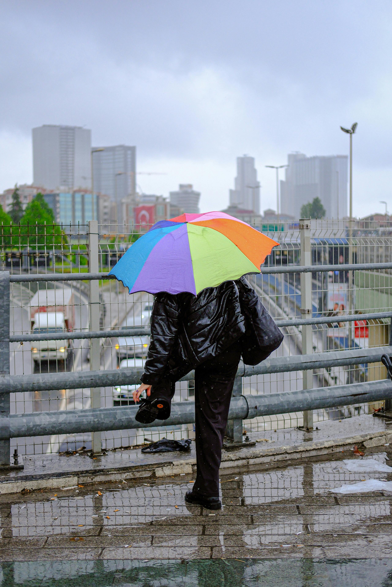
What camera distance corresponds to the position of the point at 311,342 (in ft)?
17.8

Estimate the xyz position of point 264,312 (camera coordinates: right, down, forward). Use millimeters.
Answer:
(435, 120, 3660)

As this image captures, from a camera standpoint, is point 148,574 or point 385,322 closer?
point 148,574

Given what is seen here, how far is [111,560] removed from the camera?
3.12m

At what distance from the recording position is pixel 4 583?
2.87 meters

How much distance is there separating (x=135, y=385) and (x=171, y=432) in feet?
2.94

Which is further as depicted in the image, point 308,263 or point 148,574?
point 308,263

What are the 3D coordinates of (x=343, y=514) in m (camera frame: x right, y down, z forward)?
(0.94, 1.41, 3.69)

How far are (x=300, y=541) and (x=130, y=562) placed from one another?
977 millimetres

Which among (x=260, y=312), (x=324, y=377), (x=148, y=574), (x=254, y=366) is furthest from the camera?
(x=324, y=377)

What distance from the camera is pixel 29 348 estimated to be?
15.8 ft

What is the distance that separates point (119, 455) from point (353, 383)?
2.27 m

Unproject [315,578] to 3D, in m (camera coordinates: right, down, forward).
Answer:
(0.60, 1.43, 2.90)

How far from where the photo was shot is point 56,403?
18.0 feet

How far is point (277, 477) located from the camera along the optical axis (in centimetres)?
441

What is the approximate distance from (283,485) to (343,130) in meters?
23.0

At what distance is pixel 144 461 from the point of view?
15.1 feet

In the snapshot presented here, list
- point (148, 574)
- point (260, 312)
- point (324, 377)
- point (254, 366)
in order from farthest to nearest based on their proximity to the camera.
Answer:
point (324, 377) > point (254, 366) > point (260, 312) > point (148, 574)

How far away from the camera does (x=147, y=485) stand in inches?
169

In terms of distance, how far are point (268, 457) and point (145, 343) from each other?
144 centimetres

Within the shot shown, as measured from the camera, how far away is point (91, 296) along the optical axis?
15.7 feet

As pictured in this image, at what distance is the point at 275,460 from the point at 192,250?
2.26 metres

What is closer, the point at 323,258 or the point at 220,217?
the point at 220,217
